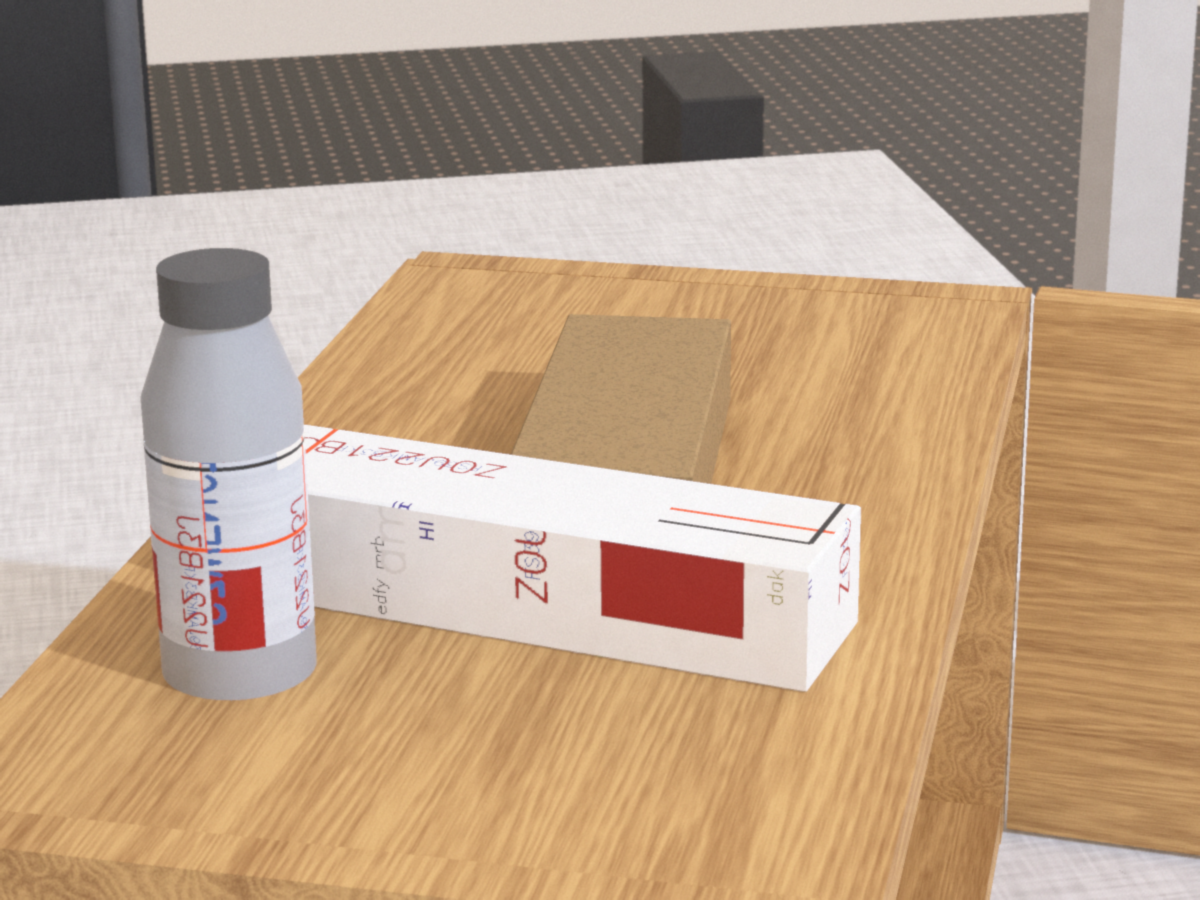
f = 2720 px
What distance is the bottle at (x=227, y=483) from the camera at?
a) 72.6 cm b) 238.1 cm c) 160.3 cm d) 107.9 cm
a

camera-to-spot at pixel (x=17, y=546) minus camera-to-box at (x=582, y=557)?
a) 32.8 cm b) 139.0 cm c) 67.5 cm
c

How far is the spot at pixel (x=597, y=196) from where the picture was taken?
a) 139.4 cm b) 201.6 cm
b

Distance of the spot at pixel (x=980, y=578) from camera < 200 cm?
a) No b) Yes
b

